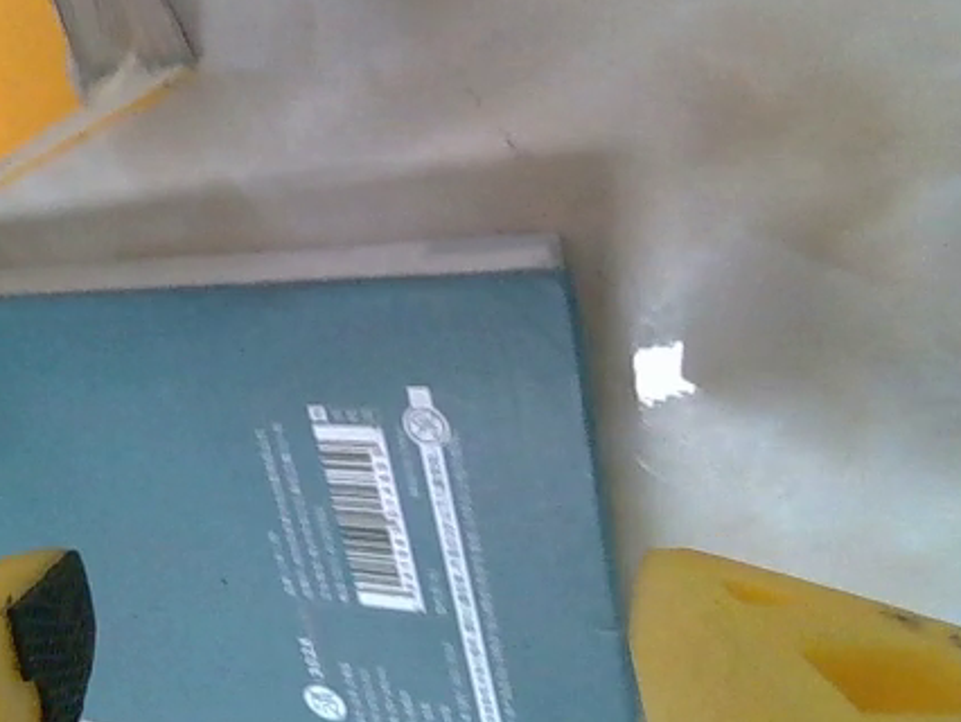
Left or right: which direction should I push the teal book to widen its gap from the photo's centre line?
Left
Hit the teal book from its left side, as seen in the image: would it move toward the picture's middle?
Yes
